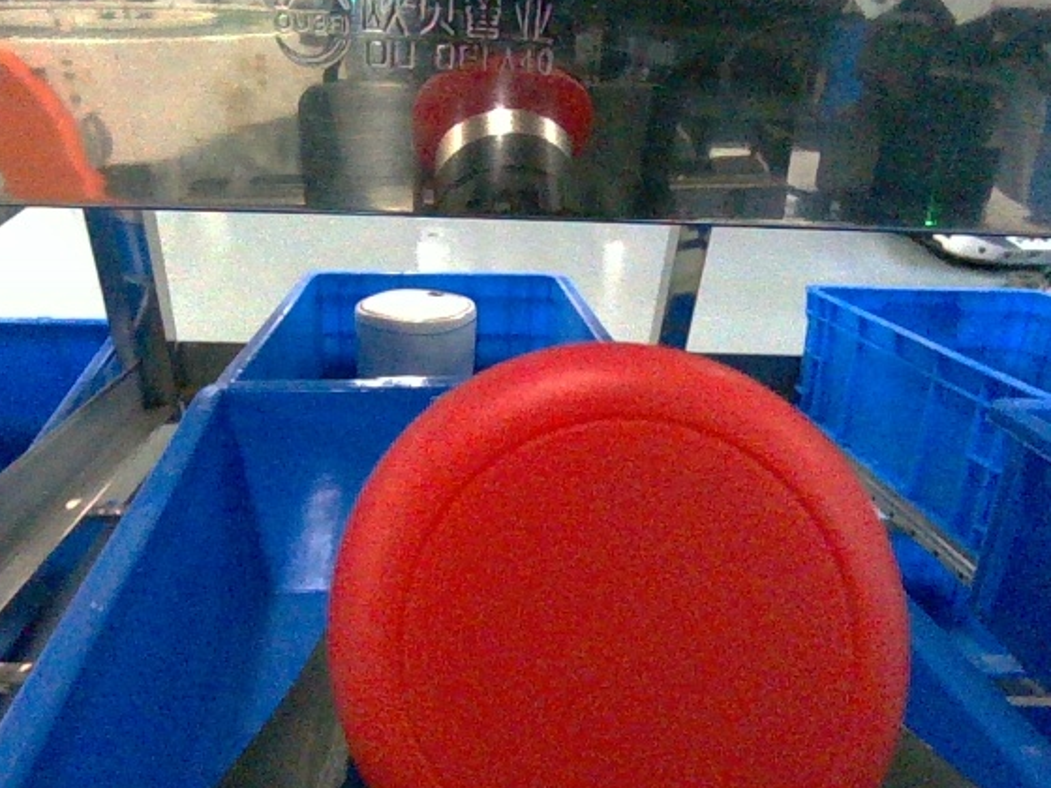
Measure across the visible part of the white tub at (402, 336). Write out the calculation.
True size ≈ 13.7 cm
Edge pixels: (355, 336), (475, 336)
Apparent size = 475 - 355 = 120 px
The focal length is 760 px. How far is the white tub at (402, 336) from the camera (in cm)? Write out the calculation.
Distance = focal length × true size / apparent size = 760 × 13.7 / 120 = 86.8 cm
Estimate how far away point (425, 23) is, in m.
0.15
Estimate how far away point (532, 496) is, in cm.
6.1
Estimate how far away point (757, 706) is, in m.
0.06
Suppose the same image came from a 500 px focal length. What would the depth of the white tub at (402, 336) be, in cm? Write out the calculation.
Distance = focal length × true size / apparent size = 500 × 13.7 / 120 = 57.1 cm
